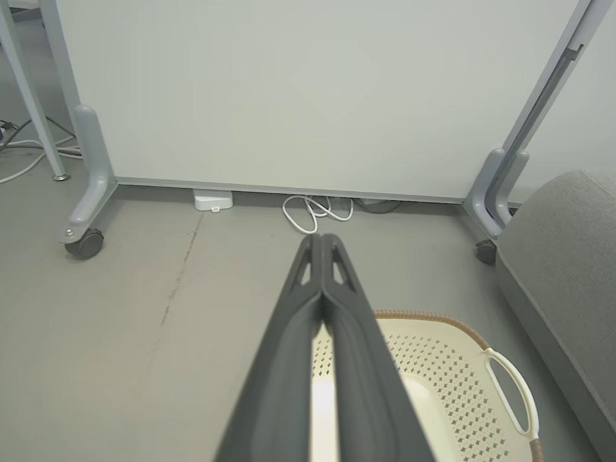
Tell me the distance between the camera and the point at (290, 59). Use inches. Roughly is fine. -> approx. 24 inches
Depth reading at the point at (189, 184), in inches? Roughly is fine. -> approx. 31 inches
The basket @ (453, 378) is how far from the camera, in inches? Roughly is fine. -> approx. 19 inches
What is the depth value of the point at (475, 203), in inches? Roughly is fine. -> approx. 34 inches
